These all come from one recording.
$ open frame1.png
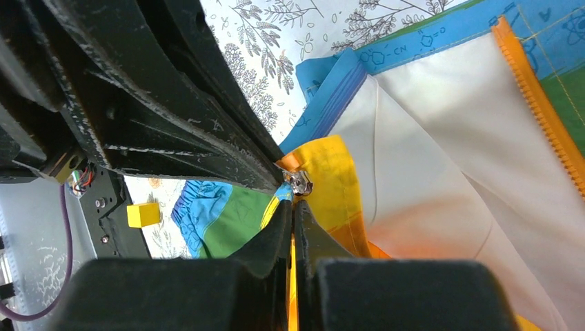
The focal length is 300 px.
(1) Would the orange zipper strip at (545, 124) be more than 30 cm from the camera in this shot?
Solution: No.
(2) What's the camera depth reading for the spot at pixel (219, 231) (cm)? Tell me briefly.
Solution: Maybe 29.7 cm.
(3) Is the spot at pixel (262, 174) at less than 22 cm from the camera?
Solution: Yes.
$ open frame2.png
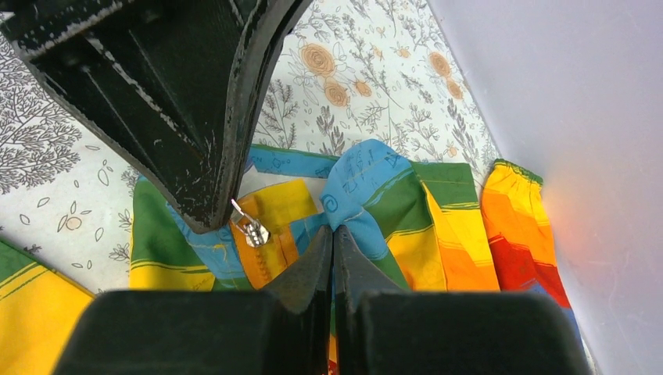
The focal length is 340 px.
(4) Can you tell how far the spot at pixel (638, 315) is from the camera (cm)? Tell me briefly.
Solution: It's roughly 38.6 cm from the lens.
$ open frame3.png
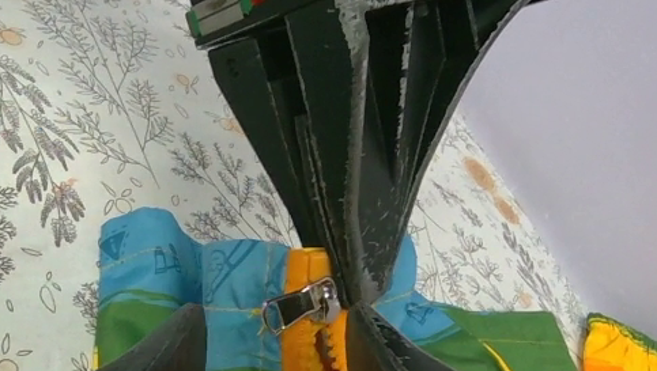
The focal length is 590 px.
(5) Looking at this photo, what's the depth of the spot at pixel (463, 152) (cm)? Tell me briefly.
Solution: It's roughly 55.2 cm from the lens.
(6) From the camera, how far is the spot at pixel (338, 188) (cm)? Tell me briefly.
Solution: The depth is 15.1 cm.
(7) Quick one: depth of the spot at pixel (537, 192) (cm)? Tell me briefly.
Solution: Close to 58.0 cm.
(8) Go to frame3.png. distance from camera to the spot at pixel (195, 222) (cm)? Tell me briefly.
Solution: I'd estimate 28.0 cm.
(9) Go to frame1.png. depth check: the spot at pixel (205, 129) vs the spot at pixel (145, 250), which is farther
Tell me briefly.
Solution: I'd go with the spot at pixel (145, 250).
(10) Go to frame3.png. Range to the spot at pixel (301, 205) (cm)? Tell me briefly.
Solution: Somewhere near 16.4 cm.
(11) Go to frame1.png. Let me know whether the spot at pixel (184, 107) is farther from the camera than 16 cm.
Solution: No.
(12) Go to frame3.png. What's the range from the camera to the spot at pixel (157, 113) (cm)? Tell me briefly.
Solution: The camera is 31.4 cm from the spot at pixel (157, 113).
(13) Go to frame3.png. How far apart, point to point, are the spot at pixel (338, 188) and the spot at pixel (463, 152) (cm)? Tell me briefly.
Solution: 41.9 cm or so.
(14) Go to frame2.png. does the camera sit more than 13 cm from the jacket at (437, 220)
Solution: Yes.
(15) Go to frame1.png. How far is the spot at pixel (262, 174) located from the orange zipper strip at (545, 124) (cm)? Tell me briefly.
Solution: Approximately 16.0 cm.
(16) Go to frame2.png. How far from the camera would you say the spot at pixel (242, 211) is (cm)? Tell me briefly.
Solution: 14.1 cm from the camera.
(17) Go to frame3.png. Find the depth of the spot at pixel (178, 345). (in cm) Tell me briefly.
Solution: About 10.7 cm.
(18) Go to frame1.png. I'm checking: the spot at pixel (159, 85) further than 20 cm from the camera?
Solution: No.
